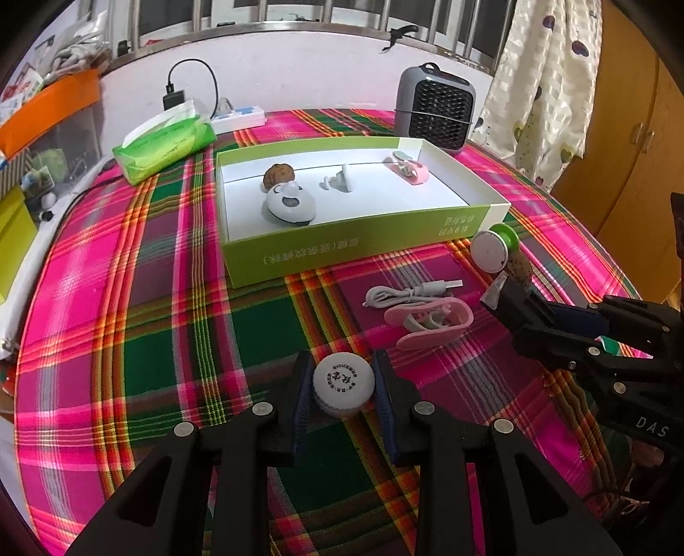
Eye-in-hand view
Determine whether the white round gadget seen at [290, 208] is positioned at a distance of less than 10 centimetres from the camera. no
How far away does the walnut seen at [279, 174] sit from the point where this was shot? 20.5 centimetres
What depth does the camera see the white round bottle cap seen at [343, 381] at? 10.7 centimetres
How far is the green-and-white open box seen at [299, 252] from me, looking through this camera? 15.1 centimetres
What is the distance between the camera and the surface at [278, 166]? 20.9 centimetres
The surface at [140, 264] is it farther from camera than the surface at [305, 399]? yes
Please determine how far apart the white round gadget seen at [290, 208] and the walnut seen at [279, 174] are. 5.0 centimetres
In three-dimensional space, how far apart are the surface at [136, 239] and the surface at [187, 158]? 17.0 centimetres
